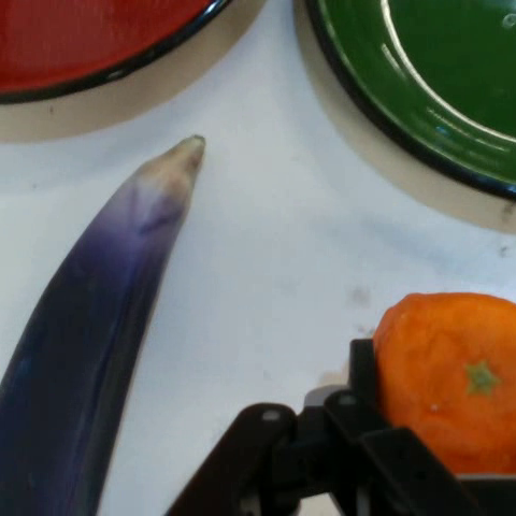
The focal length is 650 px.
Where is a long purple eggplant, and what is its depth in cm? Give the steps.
Location: (77, 333)
Opposite edges: (36, 306), (142, 339)
Span in pixels = sqrt((142 - 36)^2 + (339 - 306)^2) = 111 px
Physical span ≈ 4.1 cm
Depth = focal length * physical span / span in pixels = 650 * 4.1 / 111 = 24.0 cm
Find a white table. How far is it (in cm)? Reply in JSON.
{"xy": [287, 268], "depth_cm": 27.5}
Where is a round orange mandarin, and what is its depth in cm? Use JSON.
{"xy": [468, 378], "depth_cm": 15.5}
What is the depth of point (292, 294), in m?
0.273
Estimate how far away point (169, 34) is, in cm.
25.6
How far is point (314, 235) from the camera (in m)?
0.277
